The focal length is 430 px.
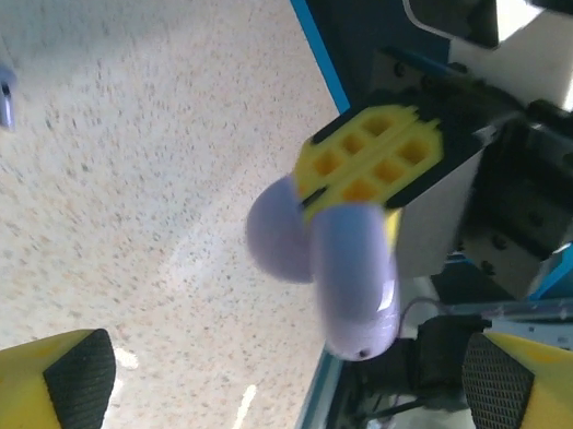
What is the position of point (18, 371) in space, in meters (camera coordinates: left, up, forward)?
(0.045, -0.026, 0.071)

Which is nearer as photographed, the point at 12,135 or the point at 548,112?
the point at 548,112

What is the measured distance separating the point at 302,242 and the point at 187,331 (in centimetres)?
21.4

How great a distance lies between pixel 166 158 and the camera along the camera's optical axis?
12.40 inches

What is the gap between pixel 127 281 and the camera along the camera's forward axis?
27.1 centimetres

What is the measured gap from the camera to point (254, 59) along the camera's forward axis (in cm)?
43.7

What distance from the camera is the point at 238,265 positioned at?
0.364 m

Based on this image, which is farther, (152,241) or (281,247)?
(152,241)

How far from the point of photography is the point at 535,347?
0.079 meters

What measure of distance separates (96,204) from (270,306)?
188 mm

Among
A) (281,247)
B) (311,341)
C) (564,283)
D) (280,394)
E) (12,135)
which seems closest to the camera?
(281,247)

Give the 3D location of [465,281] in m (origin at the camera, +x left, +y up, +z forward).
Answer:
(-0.323, -0.120, 0.775)

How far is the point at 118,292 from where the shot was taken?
26.5cm

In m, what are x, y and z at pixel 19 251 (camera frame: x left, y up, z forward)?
(0.139, -0.019, 0.219)

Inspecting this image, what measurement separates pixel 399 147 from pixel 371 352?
70 mm

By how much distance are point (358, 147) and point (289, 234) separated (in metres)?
0.055

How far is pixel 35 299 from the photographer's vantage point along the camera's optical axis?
22.3 centimetres

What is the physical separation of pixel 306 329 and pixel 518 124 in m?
0.330

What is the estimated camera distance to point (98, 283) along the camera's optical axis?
0.834ft

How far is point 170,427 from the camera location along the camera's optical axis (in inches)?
11.00

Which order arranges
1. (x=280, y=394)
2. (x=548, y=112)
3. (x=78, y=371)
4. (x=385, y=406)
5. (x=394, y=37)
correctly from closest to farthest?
(x=78, y=371) < (x=548, y=112) < (x=280, y=394) < (x=385, y=406) < (x=394, y=37)

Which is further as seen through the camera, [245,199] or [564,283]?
[564,283]

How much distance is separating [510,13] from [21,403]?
0.151 meters
